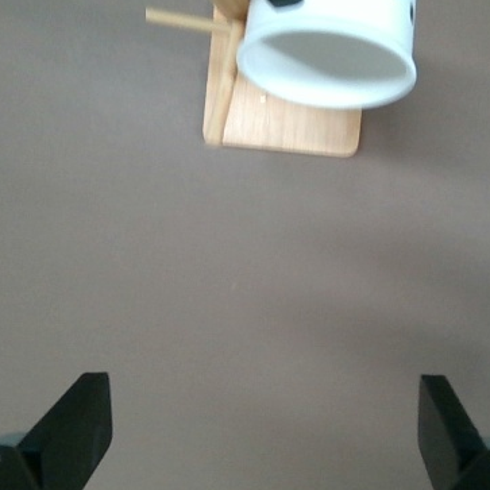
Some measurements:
Question: up or down in the picture so the gripper points at the cup seen at (327, 43)
Tell me briefly.
Answer: Needs to go up.

Question: Sideways, where's the cup seen at (327, 43) compared to the fingertips? Tell me briefly.
Answer: About 26 millimetres right.

Question: The cup seen at (327, 43): still ahead of the fingertips after they advance 70 millimetres in the direction they face? Reply YES or NO.
Answer: YES

